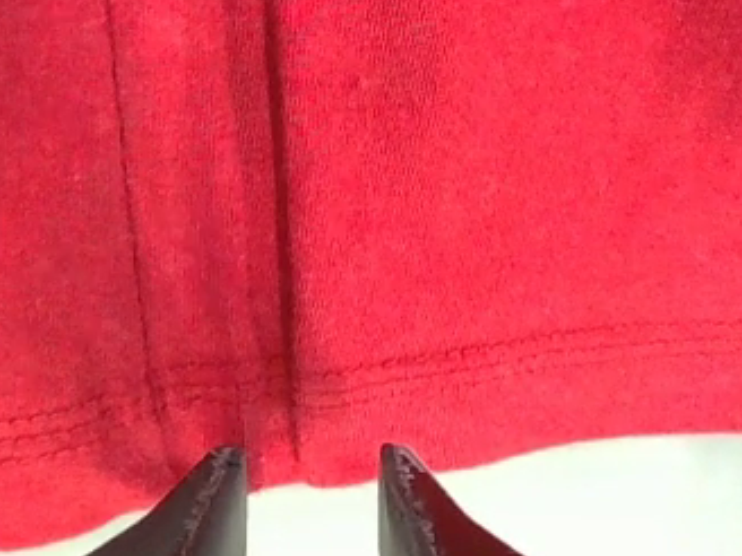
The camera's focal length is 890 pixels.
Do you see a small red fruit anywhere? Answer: no
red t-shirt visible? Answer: yes
